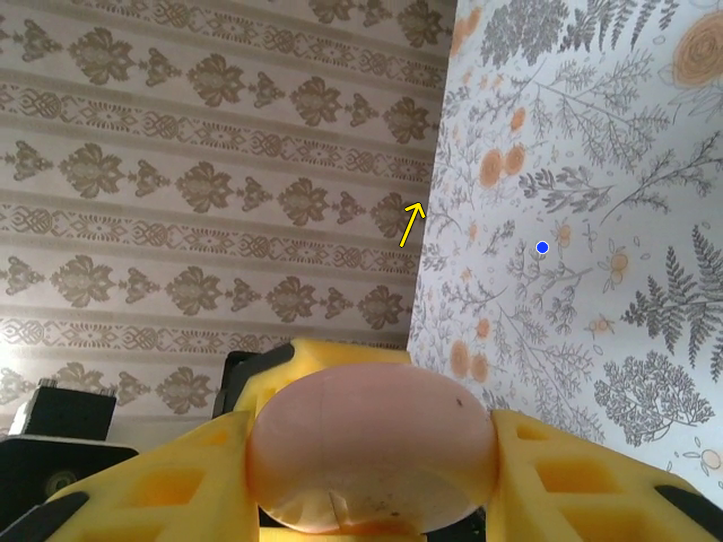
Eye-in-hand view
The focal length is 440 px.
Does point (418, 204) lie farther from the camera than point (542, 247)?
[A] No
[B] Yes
[B] Yes
